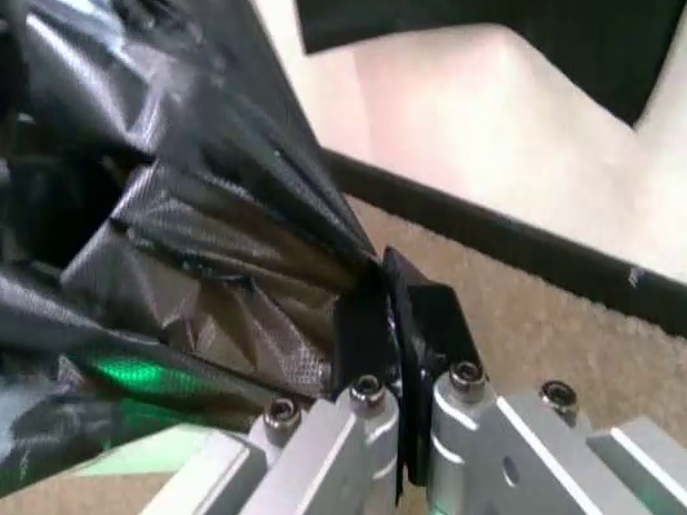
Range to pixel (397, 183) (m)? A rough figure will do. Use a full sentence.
The range from the camera to pixel (397, 183) is 0.54 m.
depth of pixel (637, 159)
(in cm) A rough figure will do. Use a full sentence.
Pixel (637, 159) lies at roughly 35 cm from the camera.
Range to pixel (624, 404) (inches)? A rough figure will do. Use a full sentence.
From the viewpoint of this photo, pixel (624, 404) is 15 in away.
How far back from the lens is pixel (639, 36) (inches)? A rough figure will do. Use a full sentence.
The camera is separated from pixel (639, 36) by 10 in.
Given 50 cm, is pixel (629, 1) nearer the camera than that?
Yes.
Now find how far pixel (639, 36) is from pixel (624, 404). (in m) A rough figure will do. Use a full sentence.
From pixel (624, 404) to pixel (639, 36) it is 0.26 m.
